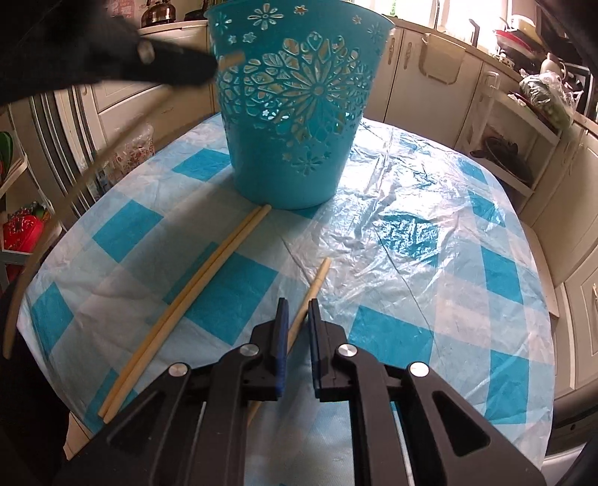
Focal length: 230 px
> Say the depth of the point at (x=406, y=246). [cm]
The depth is 17.2 centimetres.
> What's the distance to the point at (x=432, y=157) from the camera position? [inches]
Looks like 11.5 inches.
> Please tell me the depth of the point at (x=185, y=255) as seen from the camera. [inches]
About 5.8 inches from the camera.
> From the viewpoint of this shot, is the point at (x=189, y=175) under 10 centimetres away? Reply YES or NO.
NO
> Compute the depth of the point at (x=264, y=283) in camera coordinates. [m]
Close to 0.142 metres.
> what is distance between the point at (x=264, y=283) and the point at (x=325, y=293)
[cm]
Approximately 3.9 centimetres.
